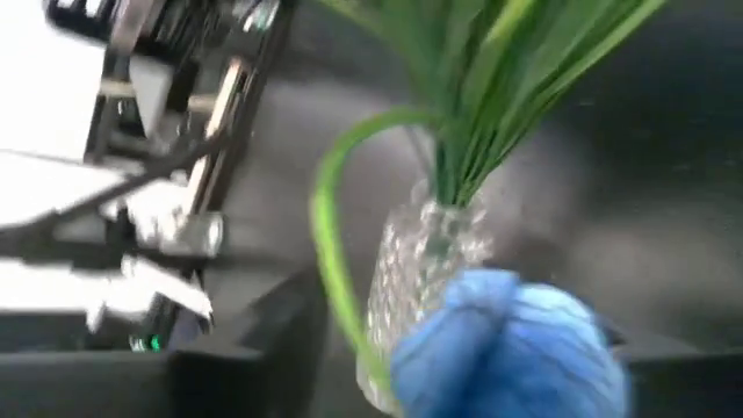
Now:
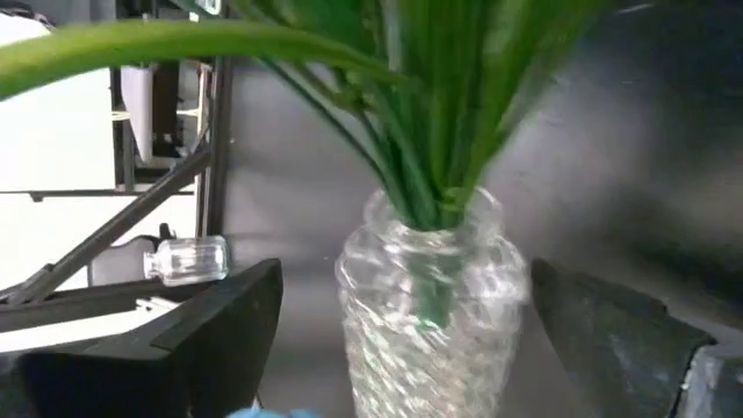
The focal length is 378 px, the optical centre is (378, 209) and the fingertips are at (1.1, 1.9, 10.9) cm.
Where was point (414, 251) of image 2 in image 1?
[436, 214]
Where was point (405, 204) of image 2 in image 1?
[438, 189]
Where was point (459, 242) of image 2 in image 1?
[461, 217]
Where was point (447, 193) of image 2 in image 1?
[464, 185]
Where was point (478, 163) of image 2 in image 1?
[486, 171]
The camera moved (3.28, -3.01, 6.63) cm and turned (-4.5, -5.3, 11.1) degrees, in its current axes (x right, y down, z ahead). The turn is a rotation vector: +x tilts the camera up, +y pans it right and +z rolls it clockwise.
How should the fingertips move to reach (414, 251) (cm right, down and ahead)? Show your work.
In image 1: (436, 214)
Lens distortion: small
Without the rotation = (436, 214) rotated by (4.5, 5.3, -11.1) degrees = (469, 169)
Disparity in y = 169 - 251 = -82 px
Pixels from centre = 169 - 209 = -40 px
Depth = (focal length × move down - pixels from centre × move ahead) / disparity = (378 × (-3.01) - (-40) × 6.63) / (-82) = (-1137.78 - (-265.2)) / (-82) = -872.58 / (-82) = 10.6 cm
Right of the camera = (x - centre x) × depth / focal length = (414 - 378) × 10.6 / 378 = 1.0 cm
Down from the camera = (y - centre y) × depth / focal length = (251 - 209) × 10.6 / 378 = 1.2 cm
From the fingertips = (right, down, depth) - fingertips = (1.0, 1.2, 10.6) - (1.1, 1.9, 10.9) = (-0.1, -0.7, -0.3) cm
Between the fingers? yes
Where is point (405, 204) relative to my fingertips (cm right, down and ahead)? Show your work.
In image 1: (438, 189)
Lens distortion: small
Without the rotation = (438, 189) rotated by (4.5, 5.3, -11.1) degrees = (467, 144)
Disparity in x = 467 - 405 = 62 px
Pixels from centre = 467 - 378 = 89 px
Depth = (focal length × move right - pixels from centre × move ahead) / disparity = (378 × 3.28 - 89 × 6.63) / 62 = (1239.84 - 590.07) / 62 = 649.77 / 62 = 10.5 cm
Right of the camera = (x - centre x) × depth / focal length = (405 - 378) × 10.5 / 378 = 0.8 cm
Down from the camera = (y - centre y) × depth / focal length = (204 - 209) × 10.5 / 378 = -0.1 cm
From the fingertips = (right, down, depth) - fingertips = (0.8, -0.1, 10.5) - (1.1, 1.9, 10.9) = (-0.3, -2.0, -0.4) cm
Between the fingers? no
